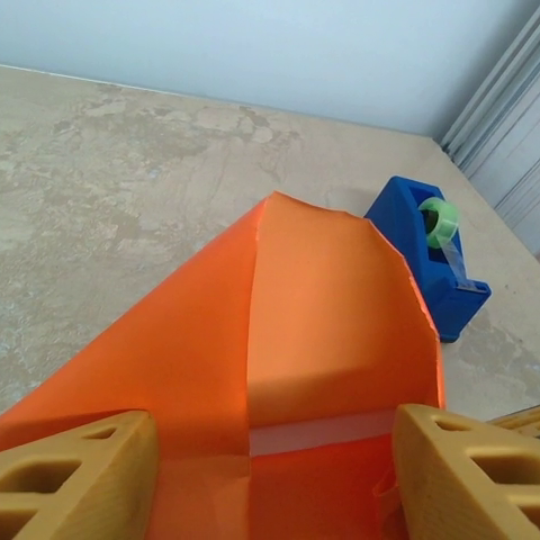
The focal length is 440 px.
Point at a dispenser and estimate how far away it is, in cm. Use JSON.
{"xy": [425, 253], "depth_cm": 38.3}
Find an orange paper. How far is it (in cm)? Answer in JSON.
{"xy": [307, 293], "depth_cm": 9.9}
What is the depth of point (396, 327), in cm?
10.0
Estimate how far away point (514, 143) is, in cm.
67.8
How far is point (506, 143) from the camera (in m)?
0.689
